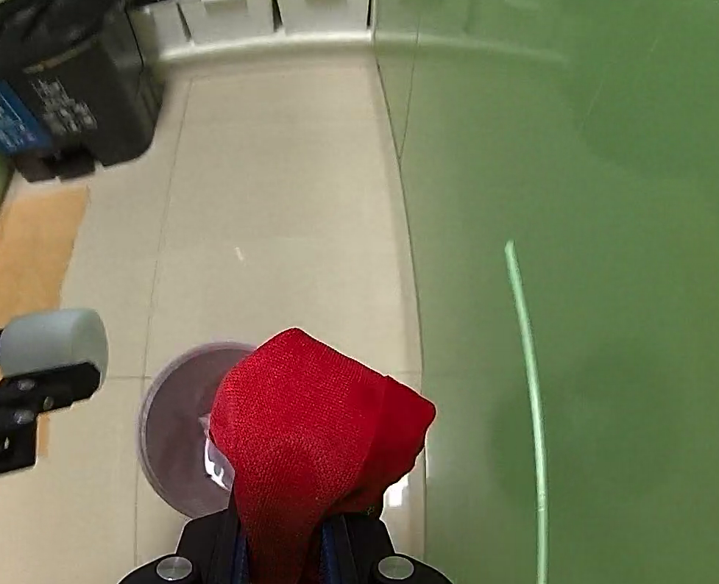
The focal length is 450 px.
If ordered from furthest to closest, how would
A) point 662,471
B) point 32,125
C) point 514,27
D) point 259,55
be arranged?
point 259,55 → point 32,125 → point 514,27 → point 662,471

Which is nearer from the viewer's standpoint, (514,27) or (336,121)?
(514,27)

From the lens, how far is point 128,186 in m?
0.852

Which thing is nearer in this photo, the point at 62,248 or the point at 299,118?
the point at 62,248

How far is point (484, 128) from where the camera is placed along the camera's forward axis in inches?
13.97

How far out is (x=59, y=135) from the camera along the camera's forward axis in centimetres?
75.4

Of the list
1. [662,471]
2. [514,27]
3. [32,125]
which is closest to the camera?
[662,471]

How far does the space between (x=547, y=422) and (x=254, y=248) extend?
2.080 feet

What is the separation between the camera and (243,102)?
96.2cm

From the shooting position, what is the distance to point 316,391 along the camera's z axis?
9.9 centimetres

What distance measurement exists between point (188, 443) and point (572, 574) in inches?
20.60

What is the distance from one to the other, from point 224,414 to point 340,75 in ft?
3.525

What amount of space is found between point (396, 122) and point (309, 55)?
352mm

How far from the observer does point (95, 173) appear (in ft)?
2.859

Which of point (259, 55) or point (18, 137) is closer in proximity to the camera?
point (18, 137)

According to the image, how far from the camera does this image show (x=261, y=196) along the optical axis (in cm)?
84.2

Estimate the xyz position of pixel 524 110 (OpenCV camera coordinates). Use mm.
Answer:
(112, -123, 272)

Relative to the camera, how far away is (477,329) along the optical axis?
1.353ft

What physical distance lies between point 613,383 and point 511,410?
0.140 meters

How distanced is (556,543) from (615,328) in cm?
13.0

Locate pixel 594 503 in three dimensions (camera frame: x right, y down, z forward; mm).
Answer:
(122, 97, 186)

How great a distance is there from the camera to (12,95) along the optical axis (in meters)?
0.617

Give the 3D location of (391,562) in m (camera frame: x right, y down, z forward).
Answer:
(0.007, 0.048, 0.071)
